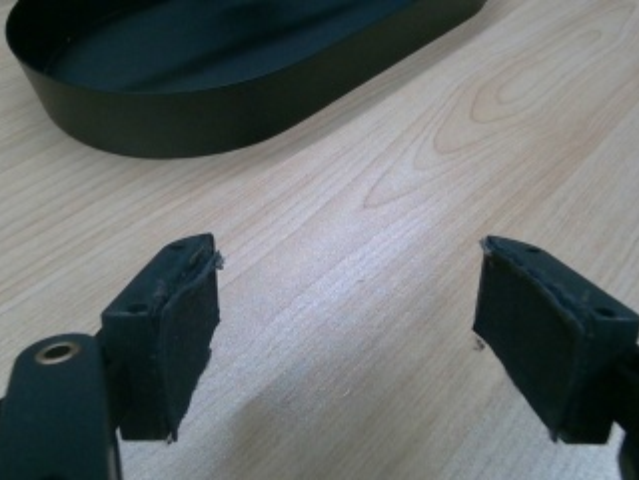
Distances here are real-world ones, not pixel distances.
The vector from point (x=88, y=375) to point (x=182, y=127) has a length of 12.6 centimeters.
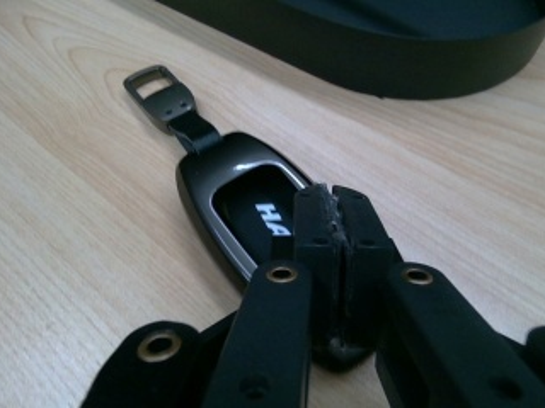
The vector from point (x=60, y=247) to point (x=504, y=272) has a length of 15.1 centimeters.
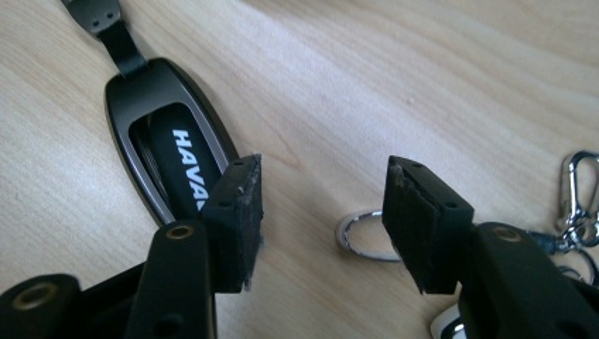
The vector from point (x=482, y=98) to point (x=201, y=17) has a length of 14.0 centimeters.
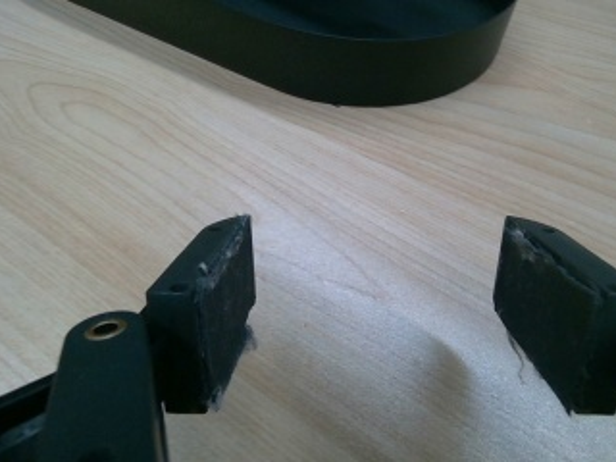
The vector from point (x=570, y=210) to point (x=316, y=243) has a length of 9.3 centimeters.
